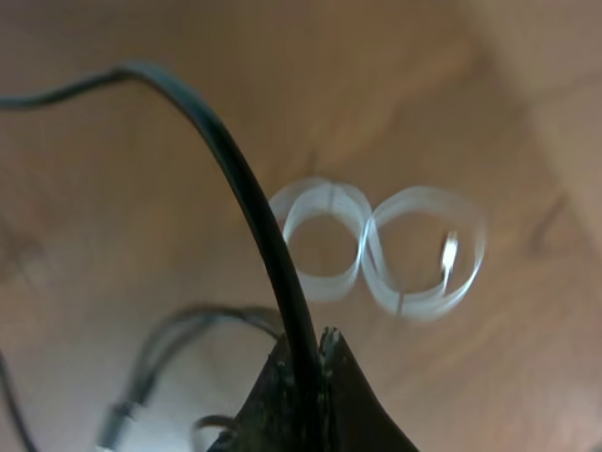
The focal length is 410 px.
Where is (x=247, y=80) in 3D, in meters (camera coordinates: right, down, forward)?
(-0.050, -0.136, 0.380)

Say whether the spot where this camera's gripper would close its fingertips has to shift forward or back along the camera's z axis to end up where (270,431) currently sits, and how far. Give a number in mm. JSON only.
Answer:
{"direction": "back", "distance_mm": 34}

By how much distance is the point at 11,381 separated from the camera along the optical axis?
0.993 feet

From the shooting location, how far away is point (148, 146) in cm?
34.7

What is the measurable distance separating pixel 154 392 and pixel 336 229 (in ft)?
0.701

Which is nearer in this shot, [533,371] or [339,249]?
[339,249]

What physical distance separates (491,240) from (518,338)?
0.114 metres

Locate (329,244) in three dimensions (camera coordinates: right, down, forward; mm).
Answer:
(27, 17, 392)

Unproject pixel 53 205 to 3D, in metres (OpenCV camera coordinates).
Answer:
(-0.197, -0.017, 0.321)

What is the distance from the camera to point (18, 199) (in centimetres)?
31.4

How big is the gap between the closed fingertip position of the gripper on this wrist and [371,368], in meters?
0.325

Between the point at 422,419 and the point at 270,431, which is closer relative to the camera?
the point at 270,431

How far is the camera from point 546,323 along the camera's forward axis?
46.8cm

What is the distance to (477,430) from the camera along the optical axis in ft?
1.400

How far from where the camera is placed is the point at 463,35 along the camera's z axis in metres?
0.466

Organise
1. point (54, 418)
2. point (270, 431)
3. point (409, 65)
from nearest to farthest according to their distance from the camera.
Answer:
1. point (270, 431)
2. point (54, 418)
3. point (409, 65)

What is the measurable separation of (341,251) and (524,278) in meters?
0.230

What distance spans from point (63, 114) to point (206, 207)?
0.448ft

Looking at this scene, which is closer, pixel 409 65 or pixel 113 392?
pixel 113 392

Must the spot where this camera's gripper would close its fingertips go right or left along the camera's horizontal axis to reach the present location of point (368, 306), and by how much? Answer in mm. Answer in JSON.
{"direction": "right", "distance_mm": 66}

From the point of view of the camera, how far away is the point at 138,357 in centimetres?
33.1

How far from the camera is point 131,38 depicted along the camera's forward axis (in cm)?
35.0

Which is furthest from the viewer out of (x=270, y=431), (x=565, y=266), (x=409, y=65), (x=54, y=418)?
(x=565, y=266)

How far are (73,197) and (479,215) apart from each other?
402 millimetres

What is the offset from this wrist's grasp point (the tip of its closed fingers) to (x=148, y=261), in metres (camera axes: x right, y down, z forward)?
(-0.127, -0.005, 0.245)

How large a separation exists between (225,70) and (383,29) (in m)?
0.181

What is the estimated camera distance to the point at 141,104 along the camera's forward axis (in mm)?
348
